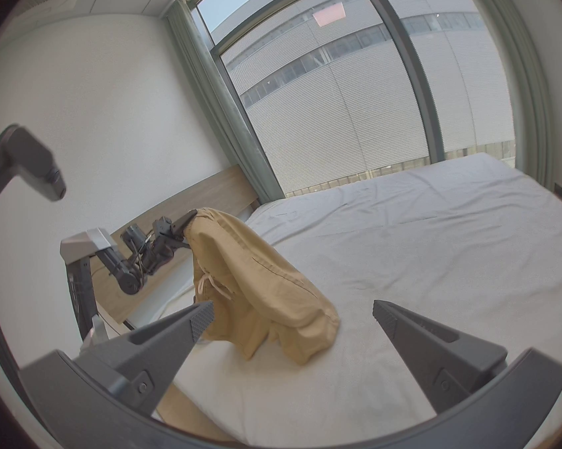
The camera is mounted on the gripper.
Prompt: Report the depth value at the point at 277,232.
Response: Maybe 40.7 in.

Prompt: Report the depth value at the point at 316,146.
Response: Maybe 52.7 in.

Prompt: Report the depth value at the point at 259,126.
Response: Maybe 57.4 in.

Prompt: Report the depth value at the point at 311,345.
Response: Maybe 13.5 in.

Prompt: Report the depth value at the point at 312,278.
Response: Maybe 23.4 in.

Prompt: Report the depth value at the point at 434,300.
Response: Maybe 11.9 in.

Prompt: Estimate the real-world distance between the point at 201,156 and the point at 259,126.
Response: ~23.5 in

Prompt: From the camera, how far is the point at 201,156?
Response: About 53.4 in.

